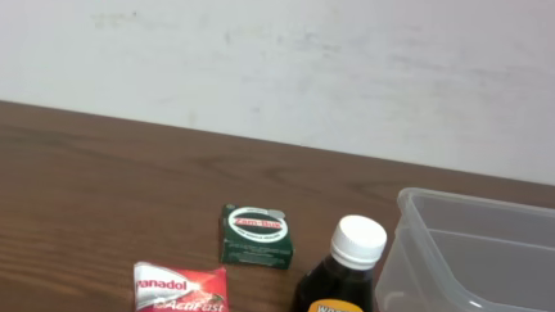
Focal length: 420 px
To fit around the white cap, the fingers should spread 2.9 cm.
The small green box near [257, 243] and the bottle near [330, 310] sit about 11.5 cm from each other.
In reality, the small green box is 6.1 cm wide.
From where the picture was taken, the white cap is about 23.9 cm away.
